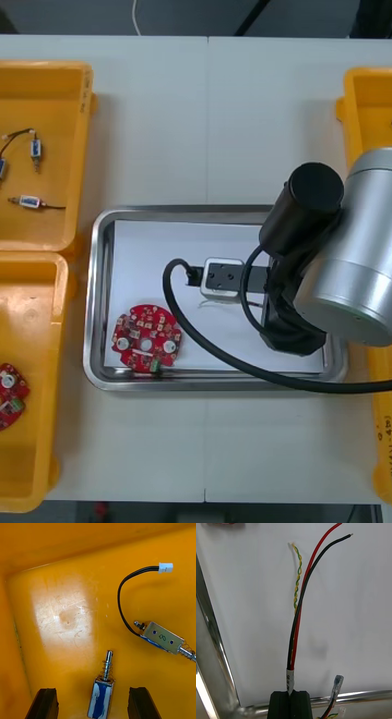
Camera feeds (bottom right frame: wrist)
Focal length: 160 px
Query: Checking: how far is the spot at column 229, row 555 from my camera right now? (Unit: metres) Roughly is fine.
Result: 0.14 m.
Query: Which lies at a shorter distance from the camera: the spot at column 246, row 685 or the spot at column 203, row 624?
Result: The spot at column 203, row 624.
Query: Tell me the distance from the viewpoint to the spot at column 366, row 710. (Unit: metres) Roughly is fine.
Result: 0.18 m.
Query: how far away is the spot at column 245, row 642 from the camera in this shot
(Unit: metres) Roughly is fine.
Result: 0.17 m.
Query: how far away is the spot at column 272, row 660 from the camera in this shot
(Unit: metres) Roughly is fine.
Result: 0.18 m.
